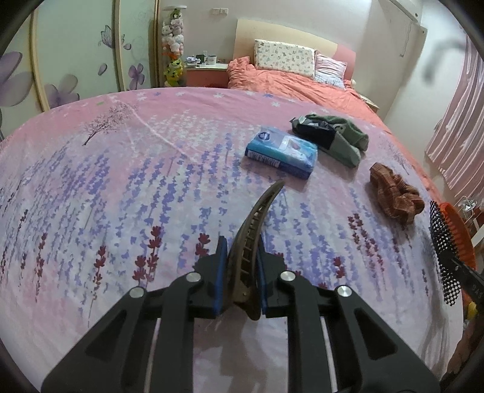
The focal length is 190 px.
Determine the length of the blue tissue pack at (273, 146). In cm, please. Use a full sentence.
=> Taking its longest dimension, the blue tissue pack at (273, 146) measures about 7.2 cm.
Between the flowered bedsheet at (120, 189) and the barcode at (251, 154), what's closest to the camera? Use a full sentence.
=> Between the flowered bedsheet at (120, 189) and the barcode at (251, 154), the one that comes first in depth is the flowered bedsheet.
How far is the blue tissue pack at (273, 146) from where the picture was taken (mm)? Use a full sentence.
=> The blue tissue pack at (273, 146) has a depth from the camera of 188 mm.
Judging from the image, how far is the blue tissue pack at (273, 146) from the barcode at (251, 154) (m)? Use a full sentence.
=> The blue tissue pack at (273, 146) and the barcode at (251, 154) are 0.025 m apart.
